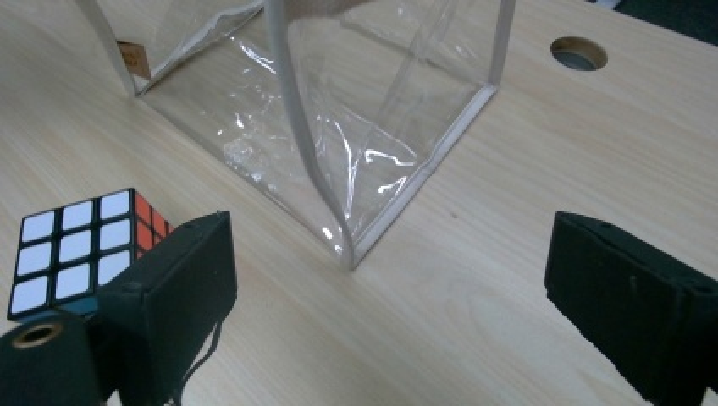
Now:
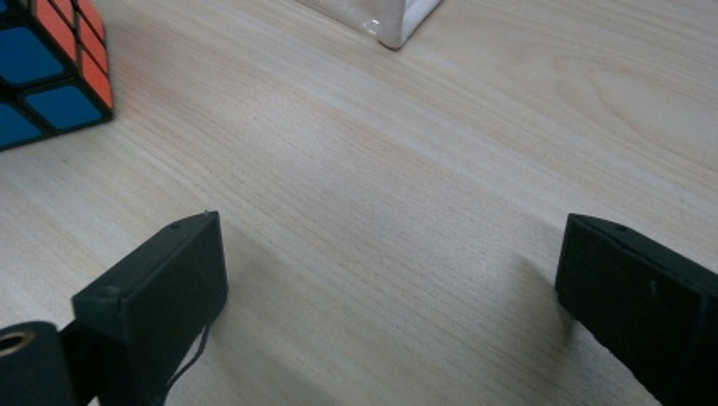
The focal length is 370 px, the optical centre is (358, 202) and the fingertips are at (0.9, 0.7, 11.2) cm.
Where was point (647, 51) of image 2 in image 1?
[511, 278]
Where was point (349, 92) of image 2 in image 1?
[319, 300]
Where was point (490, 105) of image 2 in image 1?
[402, 317]
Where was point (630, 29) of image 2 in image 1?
[505, 258]
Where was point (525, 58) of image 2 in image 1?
[431, 279]
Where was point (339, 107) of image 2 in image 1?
[311, 312]
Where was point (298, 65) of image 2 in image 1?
[292, 277]
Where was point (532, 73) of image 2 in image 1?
[433, 292]
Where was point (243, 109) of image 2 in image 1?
[256, 309]
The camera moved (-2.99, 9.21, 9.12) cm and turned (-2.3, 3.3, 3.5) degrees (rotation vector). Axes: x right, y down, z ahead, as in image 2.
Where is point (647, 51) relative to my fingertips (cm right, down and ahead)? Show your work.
Same point in image 1: (511, 278)
Lens distortion: small
Corrected for the turn = (511, 278) rotated by (2.3, -3.3, -3.5) degrees = (489, 253)
Shift in y = 253 - 51 = 202 px
Pixels from centre = 253 - 202 = 51 px
Depth = (focal length × move down - pixels from centre × move ahead) / shift = (370 × 9.21 - 51 × 9.12) / 202 = (3407.7 - 465.12) / 202 = 2942.58 / 202 = 14.6 cm
Right of the camera ≈ 11.6 cm
Down from the camera ≈ -6.0 cm
From the fingertips = (right, down, depth) - fingertips = (11.6, -6.0, 14.6) - (0.9, 0.7, 11.2) = (10.7, -6.7, 3.4) cm
Would the fingertips close on that exact spot? no
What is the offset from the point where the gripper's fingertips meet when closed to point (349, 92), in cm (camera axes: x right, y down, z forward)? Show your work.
Same point in image 1: (319, 300)
Lens distortion: small
Corrected for the turn = (319, 300) rotated by (2.3, -3.3, -3.5) degrees = (303, 288)
Shift in y = 288 - 92 = 196 px
Pixels from centre = 288 - 202 = 86 px
Depth = (focal length × move down - pixels from centre × move ahead) / shift = (370 × 9.21 - 86 × 9.12) / 196 = (3407.7 - 784.32) / 196 = 2623.38 / 196 = 13.4 cm
Right of the camera = (x - centre x) × depth / focal length = (349 - 358) × 13.4 / 370 = -0.3 cm
Down from the camera = (y - centre y) × depth / focal length = (92 - 202) × 13.4 / 370 = -4.0 cm
From the fingertips = (right, down, depth) - fingertips = (-0.3, -4.0, 13.4) - (0.9, 0.7, 11.2) = (-1.2, -4.7, 2.2) cm
Would the fingertips close on that exact spot? no
